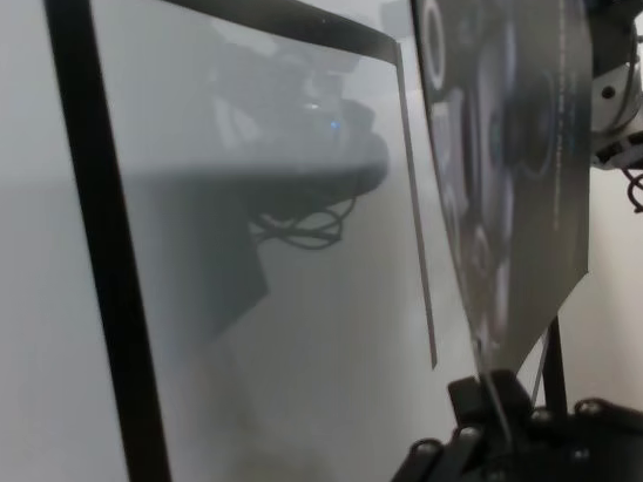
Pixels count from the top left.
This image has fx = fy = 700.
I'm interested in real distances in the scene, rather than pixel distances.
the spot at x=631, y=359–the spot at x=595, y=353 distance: 0.06 m
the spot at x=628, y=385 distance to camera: 1.28 m
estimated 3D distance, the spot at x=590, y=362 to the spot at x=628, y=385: 0.07 m
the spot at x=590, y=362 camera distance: 1.30 m
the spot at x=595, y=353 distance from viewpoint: 1.30 m
